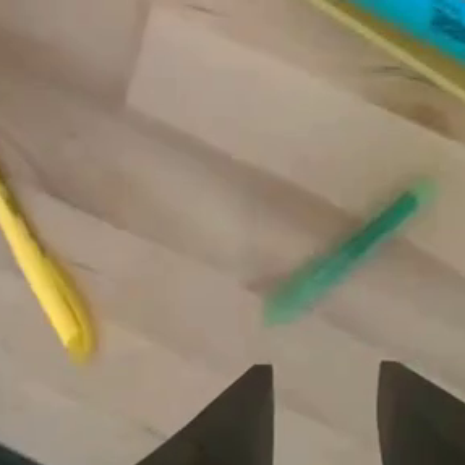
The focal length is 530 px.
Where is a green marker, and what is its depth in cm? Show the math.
Location: (347, 255)
Edges: (265, 319), (429, 182)
Apparent size = √((429 − 265)² + (319 − 182)²) = 214 px
Actual size ≈ 9.2 cm
Distance from the camera = focal length × actual size / apparent size = 530 × 9.2 / 214 = 22.8 cm
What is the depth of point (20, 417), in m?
0.29
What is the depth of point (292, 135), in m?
0.21
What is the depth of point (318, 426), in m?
0.25
